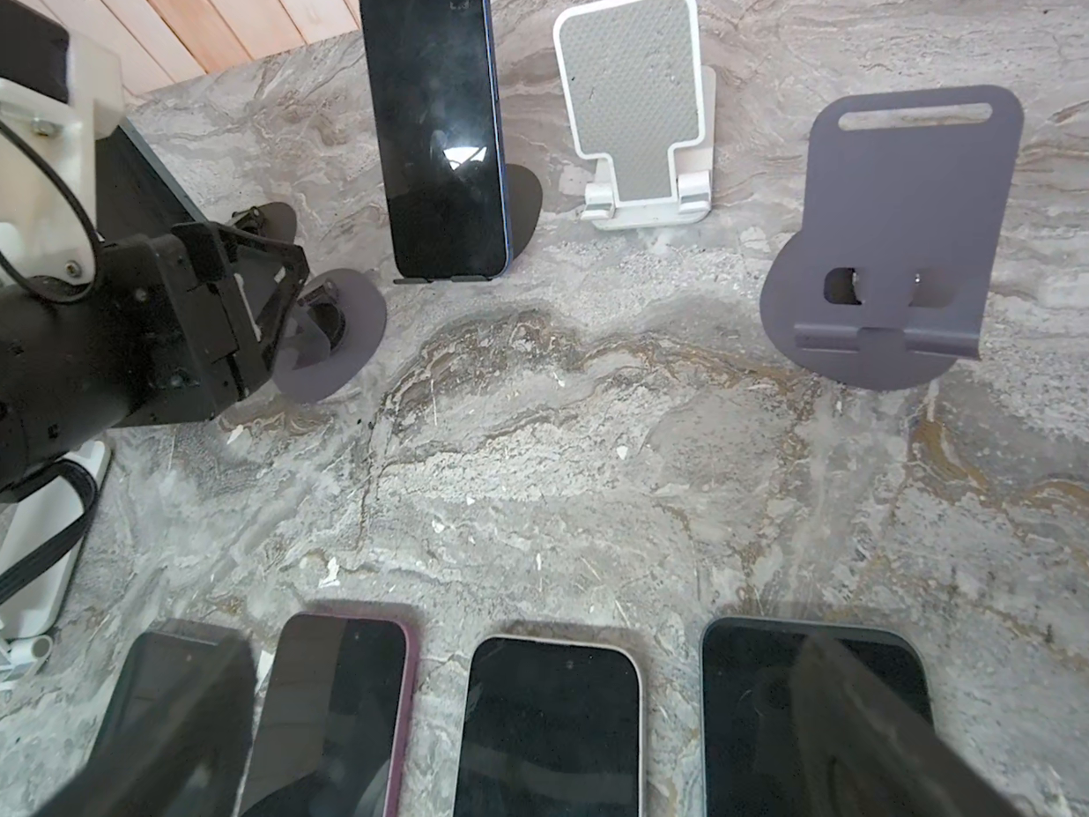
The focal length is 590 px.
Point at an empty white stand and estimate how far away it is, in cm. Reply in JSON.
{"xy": [635, 107], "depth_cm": 28.8}
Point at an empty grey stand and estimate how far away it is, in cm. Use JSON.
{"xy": [900, 243], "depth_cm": 20.3}
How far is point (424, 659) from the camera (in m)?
0.258
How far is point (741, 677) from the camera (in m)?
0.211
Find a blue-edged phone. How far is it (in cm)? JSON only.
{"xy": [441, 115], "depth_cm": 30.5}
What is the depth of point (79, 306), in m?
0.205
